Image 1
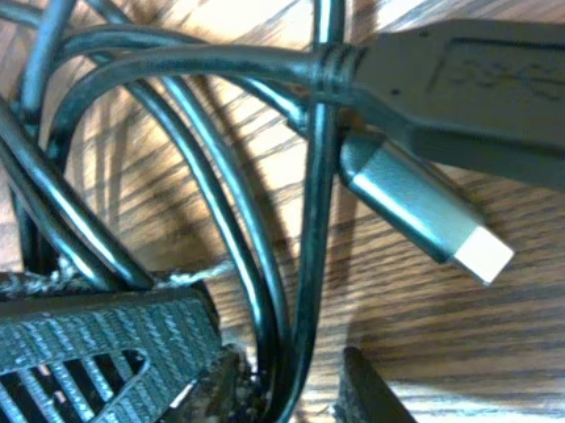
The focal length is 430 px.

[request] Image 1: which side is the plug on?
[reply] Right
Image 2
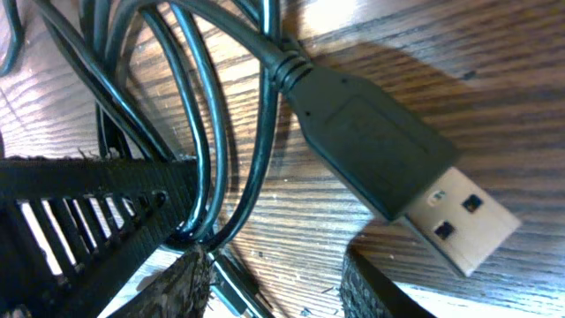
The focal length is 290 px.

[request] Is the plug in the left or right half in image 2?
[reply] Right
